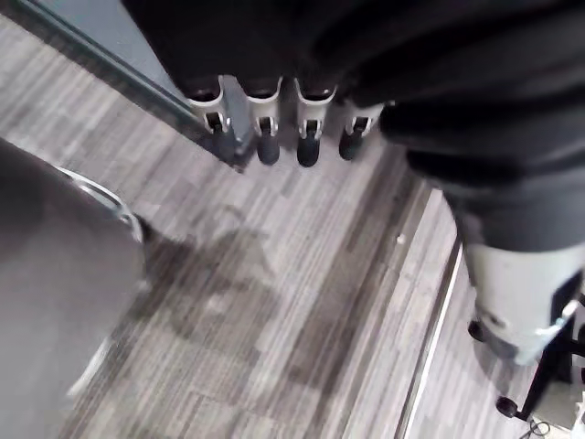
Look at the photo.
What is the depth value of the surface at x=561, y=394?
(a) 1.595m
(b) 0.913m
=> (b) 0.913m
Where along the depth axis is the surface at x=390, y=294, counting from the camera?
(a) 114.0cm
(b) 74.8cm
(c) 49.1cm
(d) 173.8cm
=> (b) 74.8cm
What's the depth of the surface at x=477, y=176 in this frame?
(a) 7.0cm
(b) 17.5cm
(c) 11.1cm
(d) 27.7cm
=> (a) 7.0cm
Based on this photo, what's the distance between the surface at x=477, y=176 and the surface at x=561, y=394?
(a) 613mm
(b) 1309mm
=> (b) 1309mm
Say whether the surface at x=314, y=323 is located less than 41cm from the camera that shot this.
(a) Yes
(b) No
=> (b) No
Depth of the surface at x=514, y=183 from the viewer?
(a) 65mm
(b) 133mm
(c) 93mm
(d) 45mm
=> (a) 65mm
